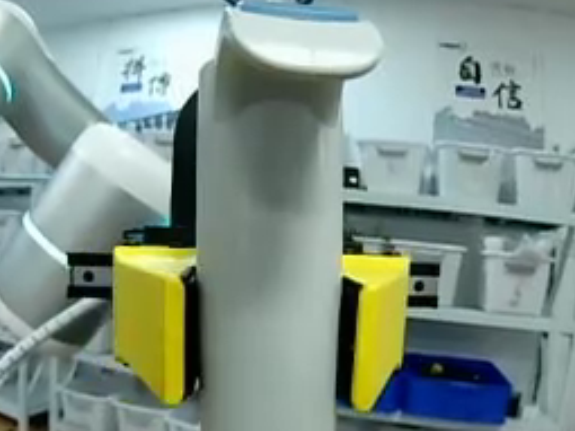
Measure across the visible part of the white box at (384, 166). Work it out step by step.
True size ≈ 25.1 cm
Endpoints: (361, 166), (422, 166)
Apparent size = 422 - 361 = 61 px
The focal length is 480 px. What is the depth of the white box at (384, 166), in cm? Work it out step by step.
Depth = focal length * true size / apparent size = 480 * 25.1 / 61 = 197.5 cm
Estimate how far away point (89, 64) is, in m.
2.83
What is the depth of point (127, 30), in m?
2.75
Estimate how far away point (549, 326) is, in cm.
159.6
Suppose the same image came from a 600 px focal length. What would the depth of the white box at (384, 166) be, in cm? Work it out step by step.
Depth = focal length * true size / apparent size = 600 * 25.1 / 61 = 246.9 cm
